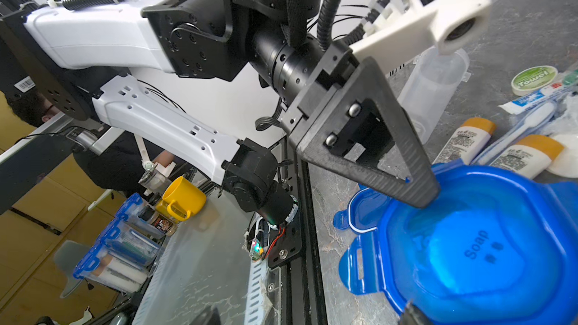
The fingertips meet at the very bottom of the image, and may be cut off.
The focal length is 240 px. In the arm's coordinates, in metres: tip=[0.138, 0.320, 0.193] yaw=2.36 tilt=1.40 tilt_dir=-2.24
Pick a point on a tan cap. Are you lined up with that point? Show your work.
Tan cap: at (544, 143)
Spot straight below the gripper: below the image
Gap right in the image ≈ 0.182 m
Gap up in the image ≈ 0.173 m
Image right, in the arm's axes = (cos(yaw), sin(yaw)) = (cos(2.36), sin(2.36)) = (-0.710, 0.704)
Image up, in the arm's axes = (-sin(yaw), cos(yaw)) = (-0.704, -0.710)
Move = gap right × image right + gap up × image up = 0.182 × (-0.710, 0.704) + 0.173 × (-0.704, -0.710) = (-0.251, 0.005) m
Target = tip + move = (0.138, 0.320) + (-0.251, 0.005) = (-0.113, 0.325) m
Distance to move = √((-0.251)² + 0.005²) = 0.251 m
Lined up (within 0.02 m)? 0.251 ≥ 0.02, so no
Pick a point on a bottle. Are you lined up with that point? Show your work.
Bottle: at (465, 145)
Spot straight below the gripper: below the image
Gap right in the image ≈ 0.127 m
Gap up in the image ≈ 0.219 m
Image right, in the arm's axes = (cos(yaw), sin(yaw)) = (cos(2.36), sin(2.36)) = (-0.710, 0.704)
Image up, in the arm's axes = (-sin(yaw), cos(yaw)) = (-0.704, -0.710)
Move = gap right × image right + gap up × image up = 0.127 × (-0.710, 0.704) + 0.219 × (-0.704, -0.710) = (-0.244, -0.066) m
Target = tip + move = (0.138, 0.320) + (-0.244, -0.066) = (-0.106, 0.254) m
Distance to move = √((-0.244)² + (-0.066)²) = 0.253 m
Lined up (within 0.02 m)? 0.253 ≥ 0.02, so no
